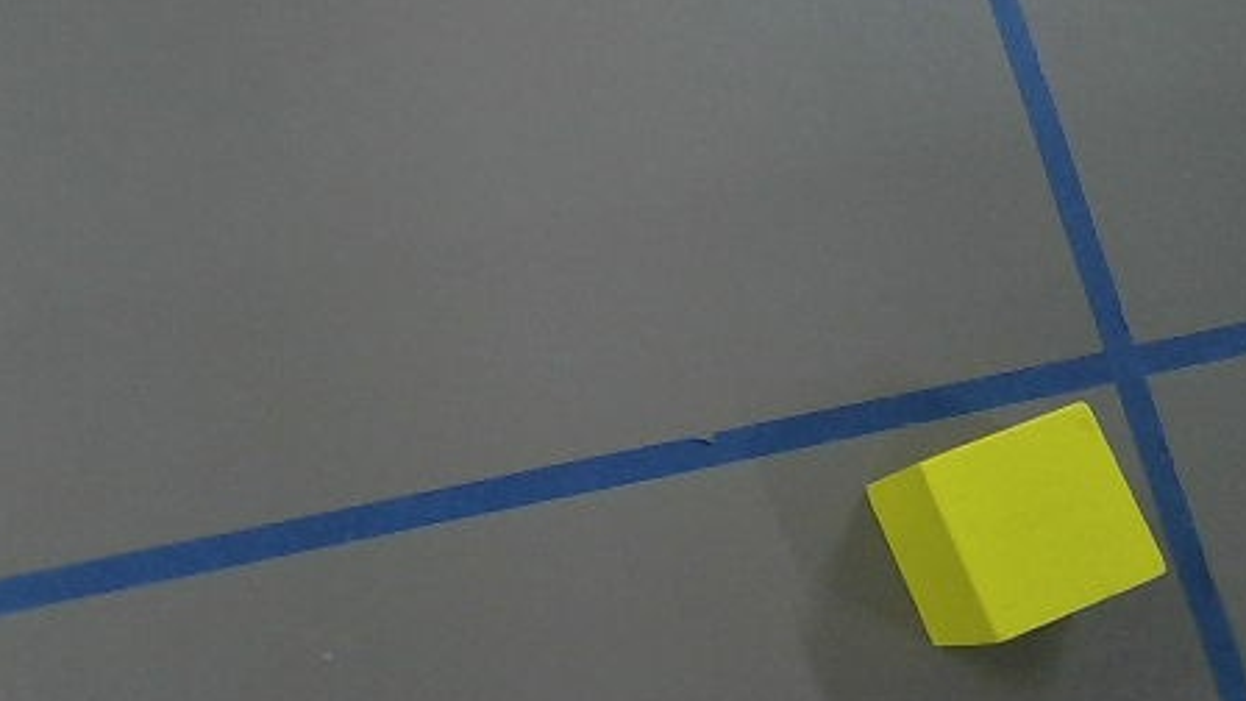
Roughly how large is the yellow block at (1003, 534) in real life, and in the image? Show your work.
True size: about 6.6 cm
Endpoints: (905, 577), (1124, 482)
Apparent size = sqrt((1124 - 905)^2 + (577 - 482)^2) = 239 px
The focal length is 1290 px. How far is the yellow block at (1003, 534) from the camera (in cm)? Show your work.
Distance = focal length * true size / apparent size = 1290 * 6.6 / 239 = 35.6 cm
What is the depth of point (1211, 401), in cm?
40.2
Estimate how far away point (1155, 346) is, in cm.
40.6
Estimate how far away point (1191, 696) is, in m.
0.377
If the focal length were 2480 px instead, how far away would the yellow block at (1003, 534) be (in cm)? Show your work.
Distance = focal length * true size / apparent size = 2480 * 6.6 / 239 = 68.5 cm
